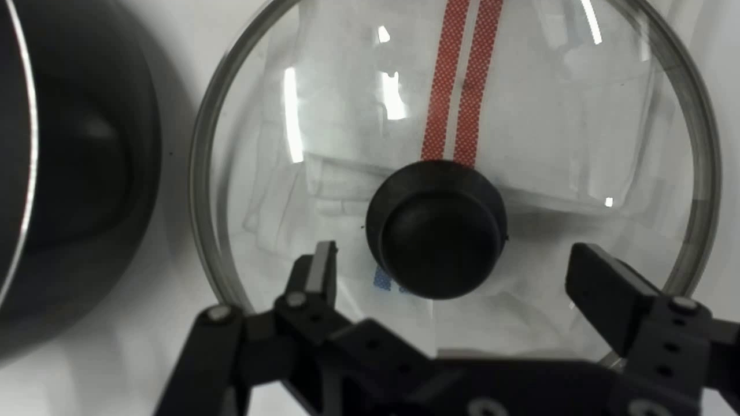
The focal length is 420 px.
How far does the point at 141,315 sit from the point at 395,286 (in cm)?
15.8

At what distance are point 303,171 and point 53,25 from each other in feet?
0.381

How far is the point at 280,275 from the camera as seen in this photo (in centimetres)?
24.4

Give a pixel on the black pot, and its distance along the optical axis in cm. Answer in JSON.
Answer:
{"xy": [86, 190], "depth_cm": 16.9}

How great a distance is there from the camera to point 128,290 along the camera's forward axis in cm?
25.9

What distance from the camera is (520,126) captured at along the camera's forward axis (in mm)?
209

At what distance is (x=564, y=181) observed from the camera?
211 millimetres

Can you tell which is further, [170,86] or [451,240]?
[170,86]

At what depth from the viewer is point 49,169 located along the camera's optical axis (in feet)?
0.485

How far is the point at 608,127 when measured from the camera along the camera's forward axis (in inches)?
8.28

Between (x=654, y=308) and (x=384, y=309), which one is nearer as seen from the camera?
(x=654, y=308)

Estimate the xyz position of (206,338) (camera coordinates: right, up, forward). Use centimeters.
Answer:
(-3.8, -3.0, 9.8)

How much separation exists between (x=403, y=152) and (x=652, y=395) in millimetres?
152

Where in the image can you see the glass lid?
(520, 179)

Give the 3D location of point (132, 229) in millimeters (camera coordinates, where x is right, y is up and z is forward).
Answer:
(-119, -10, 211)

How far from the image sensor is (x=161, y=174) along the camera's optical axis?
252 millimetres

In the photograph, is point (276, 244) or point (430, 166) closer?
point (430, 166)

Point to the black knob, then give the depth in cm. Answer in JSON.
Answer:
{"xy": [442, 249], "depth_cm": 18.4}

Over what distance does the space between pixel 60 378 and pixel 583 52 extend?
0.357 meters

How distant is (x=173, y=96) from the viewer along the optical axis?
0.817 ft
